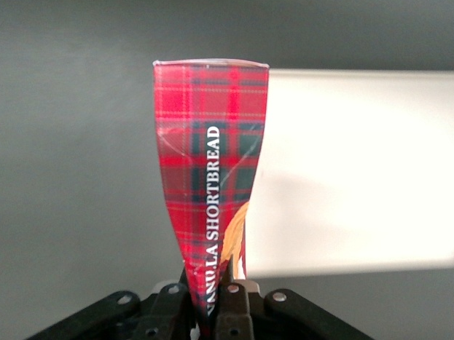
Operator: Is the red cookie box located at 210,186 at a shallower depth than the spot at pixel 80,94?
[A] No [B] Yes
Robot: [B]
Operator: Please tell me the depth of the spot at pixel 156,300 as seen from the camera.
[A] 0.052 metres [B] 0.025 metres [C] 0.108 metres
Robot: [C]
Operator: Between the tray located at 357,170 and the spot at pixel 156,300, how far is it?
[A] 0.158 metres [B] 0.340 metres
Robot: [B]
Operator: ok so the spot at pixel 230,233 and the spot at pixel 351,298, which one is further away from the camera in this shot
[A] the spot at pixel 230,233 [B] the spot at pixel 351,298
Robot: [B]
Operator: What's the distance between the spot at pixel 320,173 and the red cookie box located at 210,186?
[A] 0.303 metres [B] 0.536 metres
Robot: [A]
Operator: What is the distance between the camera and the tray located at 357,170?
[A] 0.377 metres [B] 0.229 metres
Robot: [A]
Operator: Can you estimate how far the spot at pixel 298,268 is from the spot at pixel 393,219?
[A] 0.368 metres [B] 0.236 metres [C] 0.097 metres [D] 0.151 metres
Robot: [D]
